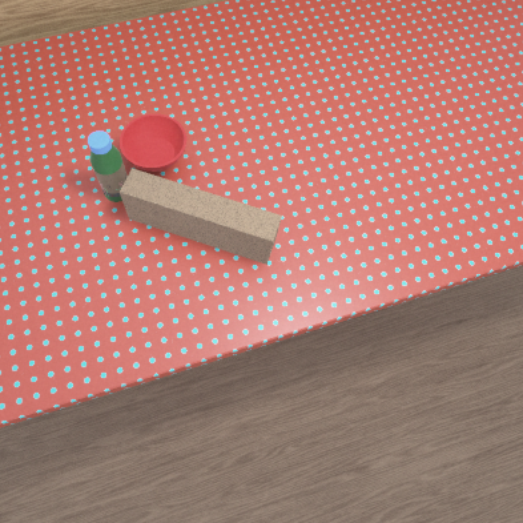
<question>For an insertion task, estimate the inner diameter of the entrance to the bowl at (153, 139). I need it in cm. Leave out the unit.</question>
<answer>9.8</answer>
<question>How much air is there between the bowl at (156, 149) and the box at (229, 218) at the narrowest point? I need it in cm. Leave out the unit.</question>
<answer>3.0</answer>
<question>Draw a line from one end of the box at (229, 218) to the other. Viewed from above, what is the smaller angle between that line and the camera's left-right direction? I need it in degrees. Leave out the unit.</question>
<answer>18</answer>
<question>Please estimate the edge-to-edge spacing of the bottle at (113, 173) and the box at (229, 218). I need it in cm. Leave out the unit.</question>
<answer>1.8</answer>
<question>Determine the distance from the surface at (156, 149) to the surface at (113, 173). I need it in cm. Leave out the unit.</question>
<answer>12.3</answer>
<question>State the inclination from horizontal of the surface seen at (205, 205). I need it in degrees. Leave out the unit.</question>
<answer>0</answer>
